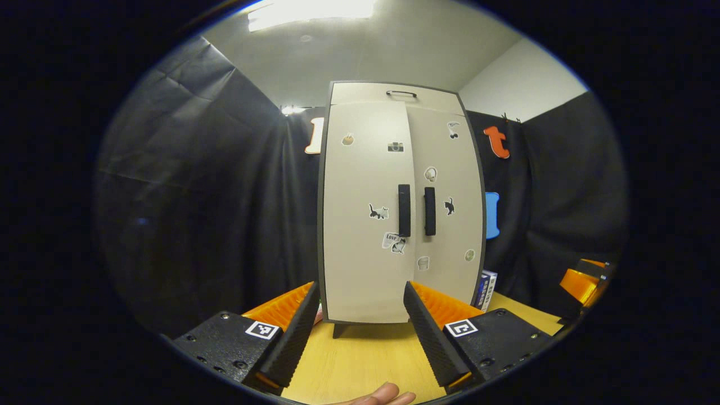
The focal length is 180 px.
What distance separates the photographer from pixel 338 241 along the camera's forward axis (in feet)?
1.510

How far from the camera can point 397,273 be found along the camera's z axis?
436 mm

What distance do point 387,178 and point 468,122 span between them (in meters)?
0.402

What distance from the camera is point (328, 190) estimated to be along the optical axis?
0.474 meters

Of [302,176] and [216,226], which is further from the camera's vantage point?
[302,176]

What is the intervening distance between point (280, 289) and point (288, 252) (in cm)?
26.5

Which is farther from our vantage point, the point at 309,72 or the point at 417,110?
the point at 309,72

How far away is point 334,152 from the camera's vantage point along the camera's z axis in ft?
1.587

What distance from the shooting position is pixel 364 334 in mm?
497

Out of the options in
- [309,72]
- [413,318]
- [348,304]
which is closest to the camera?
[413,318]

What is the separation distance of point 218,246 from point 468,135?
1.004 m

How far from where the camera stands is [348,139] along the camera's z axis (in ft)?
1.579

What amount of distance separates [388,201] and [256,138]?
0.799m

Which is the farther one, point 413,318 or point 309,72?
point 309,72

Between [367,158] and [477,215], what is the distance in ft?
1.279

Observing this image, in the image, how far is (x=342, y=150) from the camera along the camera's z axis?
0.481 m

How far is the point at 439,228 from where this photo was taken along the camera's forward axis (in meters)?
0.462

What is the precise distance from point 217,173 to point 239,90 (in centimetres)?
50.2

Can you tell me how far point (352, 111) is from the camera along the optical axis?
0.488 metres

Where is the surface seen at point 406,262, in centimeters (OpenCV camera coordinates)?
(12.4, 17.3, 43.8)

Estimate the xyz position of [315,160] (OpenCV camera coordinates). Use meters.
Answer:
(-0.262, -0.303, 1.030)

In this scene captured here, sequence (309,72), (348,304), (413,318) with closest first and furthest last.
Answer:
1. (413,318)
2. (348,304)
3. (309,72)

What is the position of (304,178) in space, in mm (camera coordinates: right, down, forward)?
(-326, -178, 1024)
